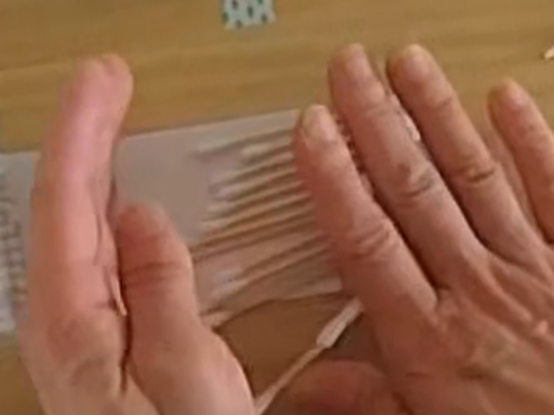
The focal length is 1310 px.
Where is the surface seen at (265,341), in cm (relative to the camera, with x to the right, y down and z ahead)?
(-0.4, 4.4, 42.9)

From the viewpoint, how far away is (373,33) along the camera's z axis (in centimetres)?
44.6

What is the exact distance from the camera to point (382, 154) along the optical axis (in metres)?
0.407

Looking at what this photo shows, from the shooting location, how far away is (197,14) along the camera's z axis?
447 millimetres

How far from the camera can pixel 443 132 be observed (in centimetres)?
41.5

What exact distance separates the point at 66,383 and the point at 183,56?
0.137 metres

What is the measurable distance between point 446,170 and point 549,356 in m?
0.067

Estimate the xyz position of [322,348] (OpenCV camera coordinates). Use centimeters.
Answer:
(1.5, 4.5, 42.6)

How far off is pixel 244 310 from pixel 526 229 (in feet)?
0.307

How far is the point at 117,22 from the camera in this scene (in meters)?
0.447

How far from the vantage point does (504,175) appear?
16.27 inches

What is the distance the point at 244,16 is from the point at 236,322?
105 mm

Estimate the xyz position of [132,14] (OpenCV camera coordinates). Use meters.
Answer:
(-0.050, -0.066, 0.447)

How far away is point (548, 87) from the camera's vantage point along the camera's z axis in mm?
447

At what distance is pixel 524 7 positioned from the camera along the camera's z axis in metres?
0.449

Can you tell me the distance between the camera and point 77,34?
44.6 centimetres

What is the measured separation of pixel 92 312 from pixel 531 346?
0.422 feet
